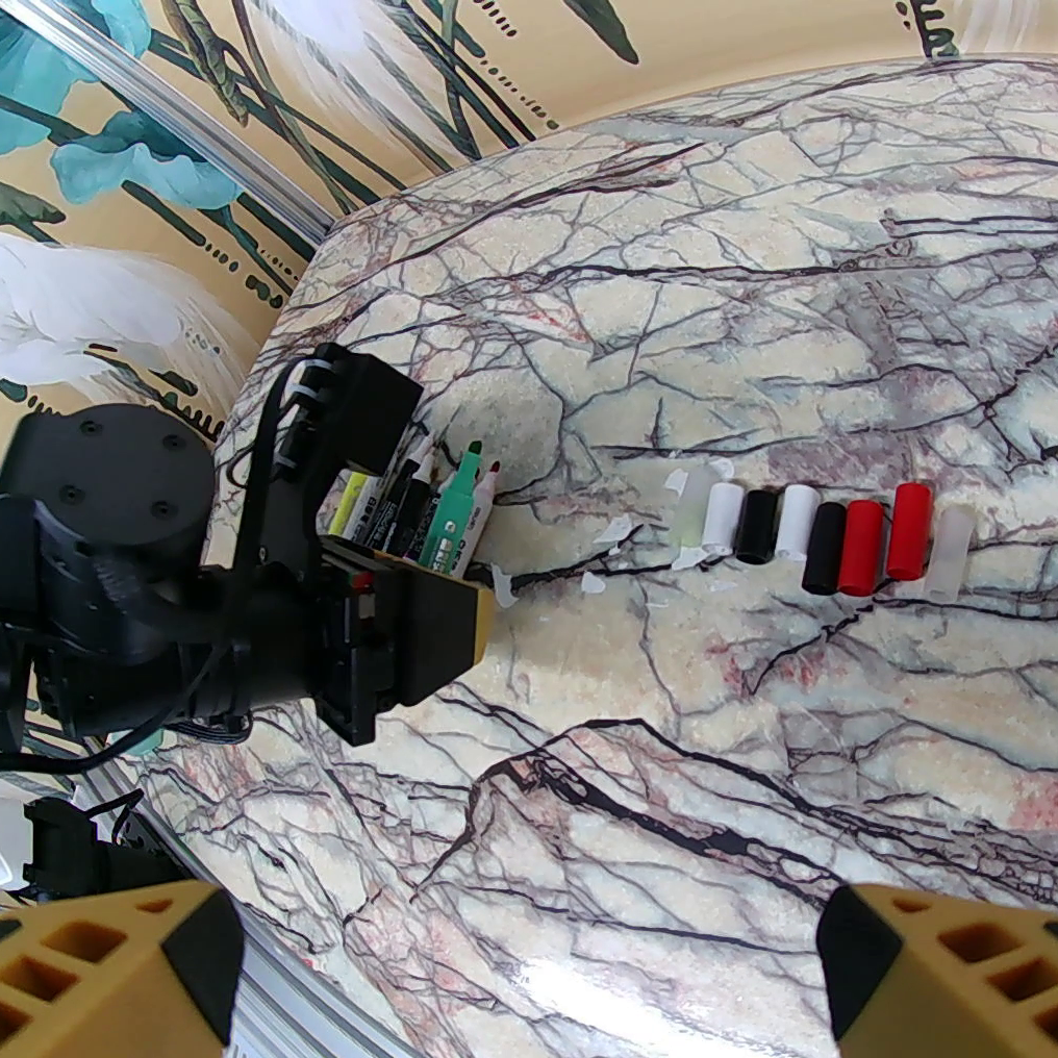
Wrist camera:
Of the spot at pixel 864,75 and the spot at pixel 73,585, the spot at pixel 864,75 is lower.
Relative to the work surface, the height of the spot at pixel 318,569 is 13.4 centimeters.
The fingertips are 19.5 centimeters off the work surface.
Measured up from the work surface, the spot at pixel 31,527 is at 24.9 centimeters.
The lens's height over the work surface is 28.1 centimeters.
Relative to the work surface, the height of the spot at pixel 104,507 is 23.4 centimeters.
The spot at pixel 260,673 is 14.7 centimeters above the work surface.
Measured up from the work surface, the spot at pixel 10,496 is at 25.9 centimeters.
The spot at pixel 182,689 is 17.4 centimeters above the work surface.
